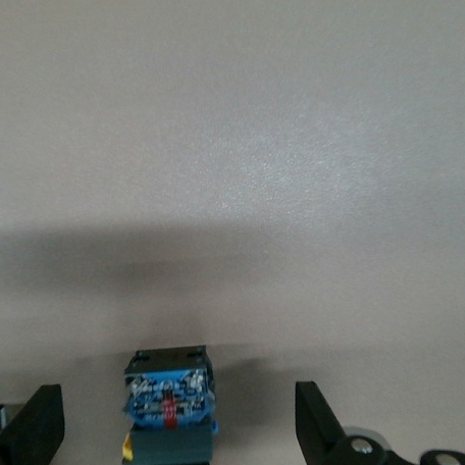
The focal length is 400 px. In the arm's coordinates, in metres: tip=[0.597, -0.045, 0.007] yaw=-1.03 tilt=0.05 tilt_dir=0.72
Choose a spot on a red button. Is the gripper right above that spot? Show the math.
Red button: pixel (169, 402)
Spot straight below the gripper: (179, 389)
Error right in the image ≈ -0.003 m
Error up in the image ≈ 0.002 m
Image right, in the arm's axes = (cos(yaw), sin(yaw)) = (cos(-1.03), sin(-1.03)) = (0.515, -0.857)
Image up, in the arm's axes = (-sin(yaw), cos(yaw)) = (0.857, 0.515)
Move = error right × image right + error up × image up = -0.003 × (0.515, -0.857) + 0.002 × (0.857, 0.515) = (0.000, 0.004) m
Goal = tip + move = (0.597, -0.045) + (0.000, 0.004) = (0.597, -0.041) m
Length of the move = √(0.000² + 0.004²) = 0.004 m
Lined up (within 0.02 m)? 0.004 < 0.02, so yes
